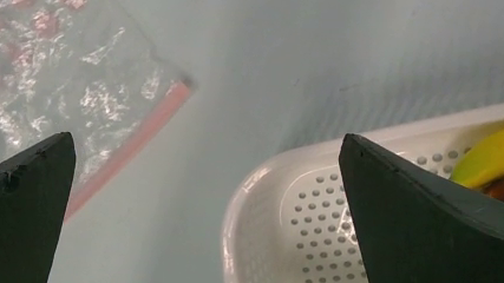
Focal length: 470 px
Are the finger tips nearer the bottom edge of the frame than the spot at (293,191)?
No.
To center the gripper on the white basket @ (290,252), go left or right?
I'd say right.
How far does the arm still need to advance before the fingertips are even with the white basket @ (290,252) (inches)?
2.4 in along the approach axis.
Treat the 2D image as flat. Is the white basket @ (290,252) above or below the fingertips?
In the 2D image, the white basket @ (290,252) is below the fingertips.
